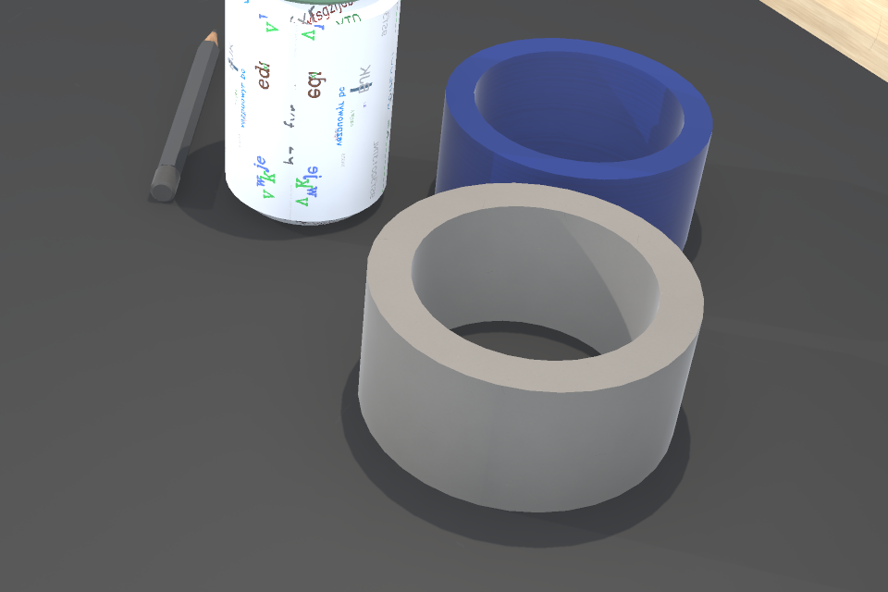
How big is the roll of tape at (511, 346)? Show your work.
Actual size ≈ 9.8 cm
Opposite edges: (363, 335), (691, 360)
Size in pixels = √((691 − 363)² + (360 − 335)²) = 329 px
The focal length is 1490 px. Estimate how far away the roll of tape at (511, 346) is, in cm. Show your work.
Distance = focal length × actual size ÷ size in pixels = 1490 × 9.8 ÷ 329 = 44.4 cm
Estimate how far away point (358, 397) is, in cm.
47.5
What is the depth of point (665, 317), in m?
0.443
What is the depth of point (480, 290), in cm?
50.1
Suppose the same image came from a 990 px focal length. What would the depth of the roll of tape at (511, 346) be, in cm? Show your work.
Distance = focal length × actual size ÷ size in pixels = 990 × 9.8 ÷ 329 = 29.5 cm
